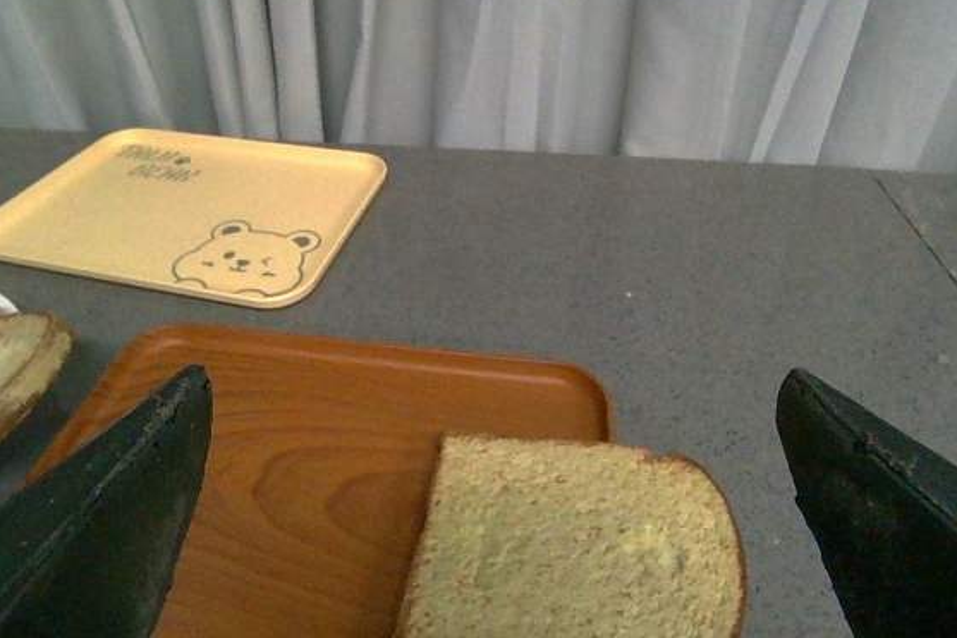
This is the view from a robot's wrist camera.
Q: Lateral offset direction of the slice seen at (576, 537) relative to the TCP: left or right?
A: right
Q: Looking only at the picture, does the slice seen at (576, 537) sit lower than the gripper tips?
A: yes
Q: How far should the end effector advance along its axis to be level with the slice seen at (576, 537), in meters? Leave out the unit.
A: 0.127
